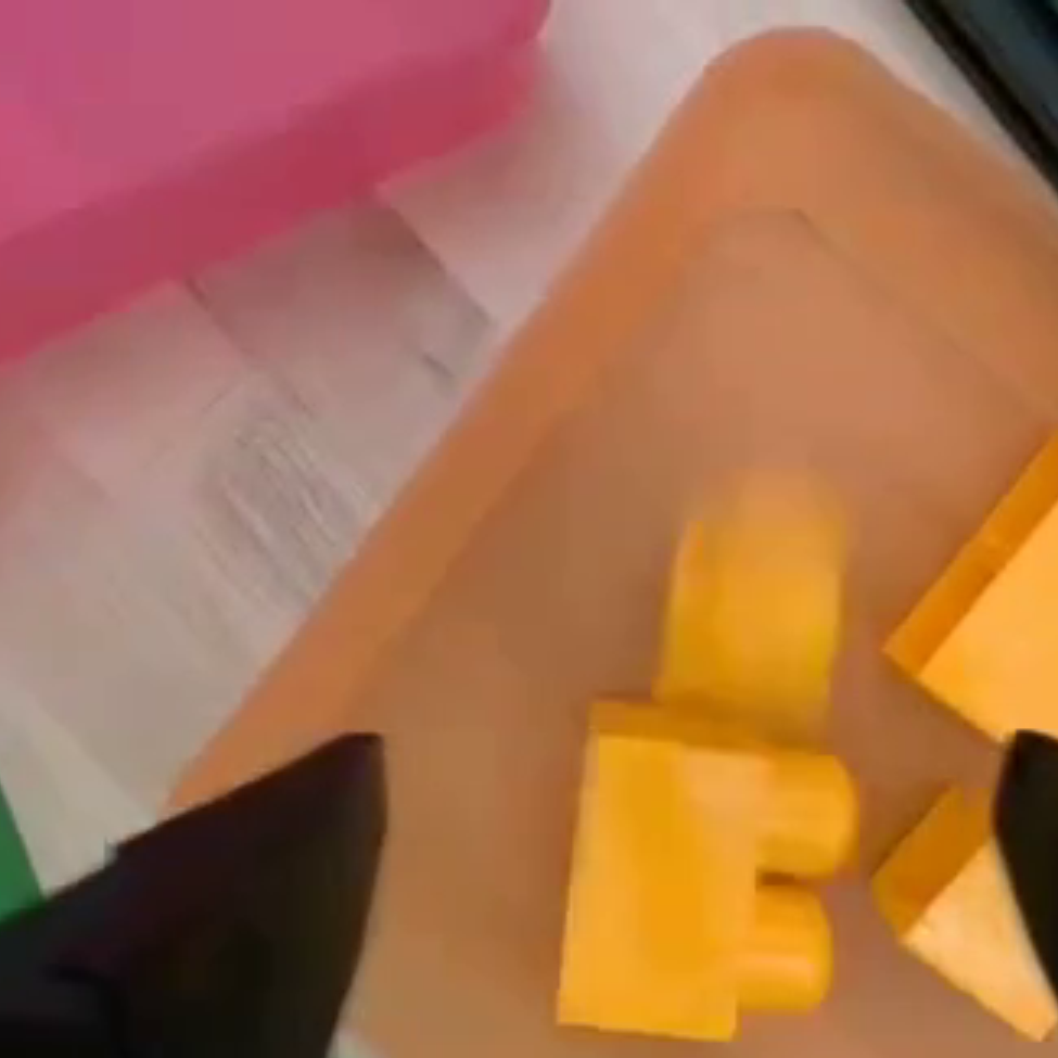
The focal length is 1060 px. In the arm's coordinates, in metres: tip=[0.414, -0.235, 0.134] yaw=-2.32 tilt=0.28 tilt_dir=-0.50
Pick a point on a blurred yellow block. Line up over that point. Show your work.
Blurred yellow block: at (753, 603)
Going straight down, the gripper lands at: (686, 627)
Gap right in the picture ≈ 0.014 m
Gap up in the picture ≈ 0.007 m
Picture right, in the arm's axes = (cos(yaw), sin(yaw)) = (cos(-2.32), sin(-2.32)) = (-0.681, -0.732)
Picture up, in the arm's axes = (-sin(yaw), cos(yaw)) = (0.732, -0.681)
Move = gap right × picture right + gap up × picture up = 0.014 × (-0.681, -0.732) + 0.007 × (0.732, -0.681) = (-0.004, -0.015) m
Target = tip + move = (0.414, -0.235) + (-0.004, -0.015) = (0.410, -0.250) m
Distance to move = √((-0.004)² + (-0.015)²) = 0.016 m
Lined up to begin with (within 0.02 m)? 0.016 < 0.02, so yes
